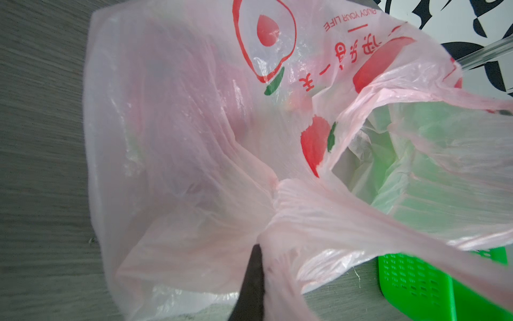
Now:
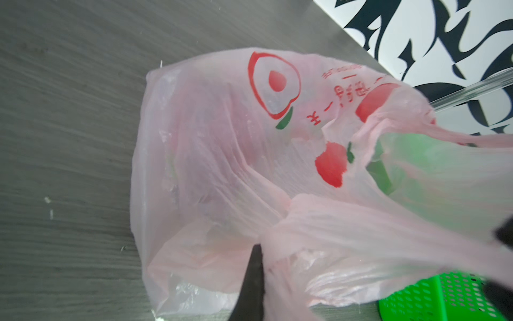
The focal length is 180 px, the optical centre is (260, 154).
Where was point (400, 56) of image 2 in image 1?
[414, 11]
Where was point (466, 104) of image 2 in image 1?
[483, 67]
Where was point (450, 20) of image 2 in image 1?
out of view
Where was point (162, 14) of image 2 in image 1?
out of view
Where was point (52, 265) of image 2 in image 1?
[0, 265]
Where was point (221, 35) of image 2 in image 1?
out of view
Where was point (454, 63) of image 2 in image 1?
[477, 17]
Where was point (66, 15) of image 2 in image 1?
out of view
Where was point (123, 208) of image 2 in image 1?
[86, 195]
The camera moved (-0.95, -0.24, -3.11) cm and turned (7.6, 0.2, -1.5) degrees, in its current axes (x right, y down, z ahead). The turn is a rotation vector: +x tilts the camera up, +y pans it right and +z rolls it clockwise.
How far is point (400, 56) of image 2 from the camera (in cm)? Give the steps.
In image 1: (414, 11)
Lens distortion: small, but non-square pixels can throw off triangulation
Depth by eye ~ 62.2 cm
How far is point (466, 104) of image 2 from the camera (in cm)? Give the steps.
In image 1: (483, 67)
Lens distortion: small, but non-square pixels can throw off triangulation
Depth by eye ~ 69.4 cm
